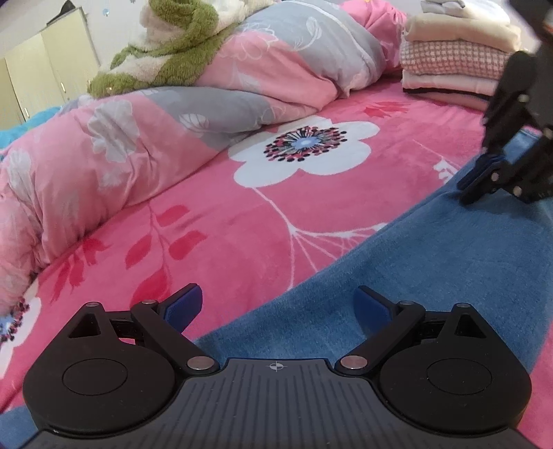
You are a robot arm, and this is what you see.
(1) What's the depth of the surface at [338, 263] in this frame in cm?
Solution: In camera coordinates, the surface at [338, 263] has a depth of 16.8 cm.
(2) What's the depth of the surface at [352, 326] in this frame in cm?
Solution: In camera coordinates, the surface at [352, 326] has a depth of 13.4 cm.
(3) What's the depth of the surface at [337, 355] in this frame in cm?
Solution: In camera coordinates, the surface at [337, 355] has a depth of 12.2 cm.
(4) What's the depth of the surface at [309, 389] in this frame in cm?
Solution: In camera coordinates, the surface at [309, 389] has a depth of 5.3 cm.
